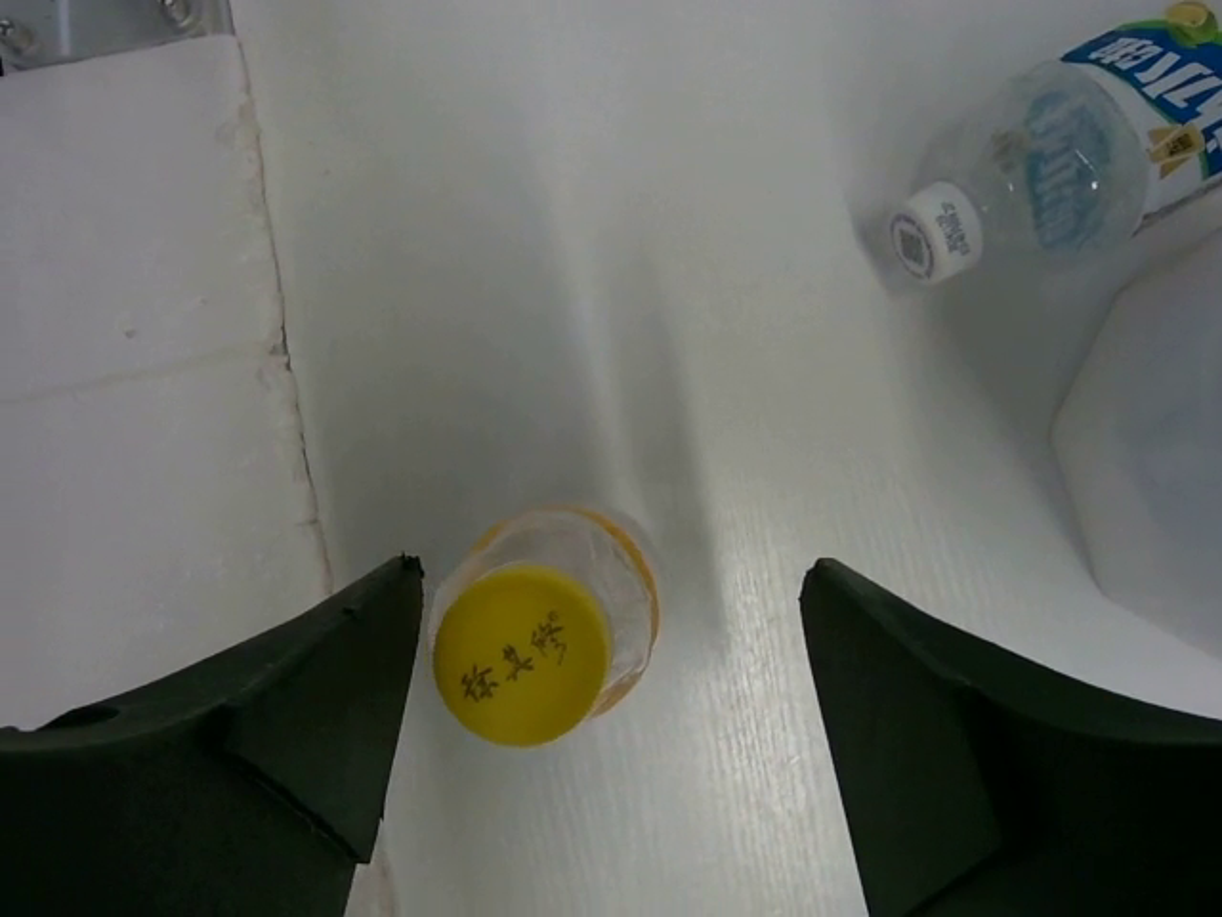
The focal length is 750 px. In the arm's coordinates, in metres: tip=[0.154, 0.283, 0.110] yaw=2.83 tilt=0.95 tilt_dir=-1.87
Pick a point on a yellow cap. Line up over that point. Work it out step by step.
Yellow cap: pixel (524, 640)
Going straight down, the gripper lands at: (613, 572)
Error right in the picture ≈ -0.016 m
Error up in the picture ≈ -0.010 m
Picture right, in the arm's axes = (cos(yaw), sin(yaw)) = (cos(2.83), sin(2.83)) = (-0.952, 0.307)
Picture up, in the arm's axes = (-sin(yaw), cos(yaw)) = (-0.307, -0.952)
Move = error right × picture right + error up × picture up = -0.016 × (-0.952, 0.307) + (-0.010) × (-0.307, -0.952) = (0.018, 0.005) m
Target = tip + move = (0.154, 0.283) + (0.018, 0.005) = (0.172, 0.288) m
Length of the move = √(0.018² + 0.005²) = 0.019 m
Lined up already (within 0.02 m)? 0.019 < 0.02, so yes
